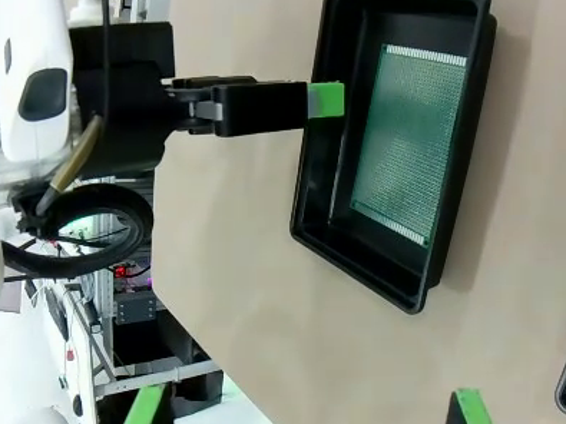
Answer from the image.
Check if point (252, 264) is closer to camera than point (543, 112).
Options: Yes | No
No
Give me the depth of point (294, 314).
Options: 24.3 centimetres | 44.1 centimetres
44.1 centimetres
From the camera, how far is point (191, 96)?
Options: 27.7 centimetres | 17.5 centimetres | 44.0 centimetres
27.7 centimetres
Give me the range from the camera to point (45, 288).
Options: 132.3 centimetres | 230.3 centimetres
230.3 centimetres
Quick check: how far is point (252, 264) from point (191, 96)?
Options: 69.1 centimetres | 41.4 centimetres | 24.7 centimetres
24.7 centimetres
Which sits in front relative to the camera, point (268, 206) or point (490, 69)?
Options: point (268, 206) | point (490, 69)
point (490, 69)
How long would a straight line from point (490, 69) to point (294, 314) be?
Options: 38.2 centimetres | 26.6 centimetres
26.6 centimetres
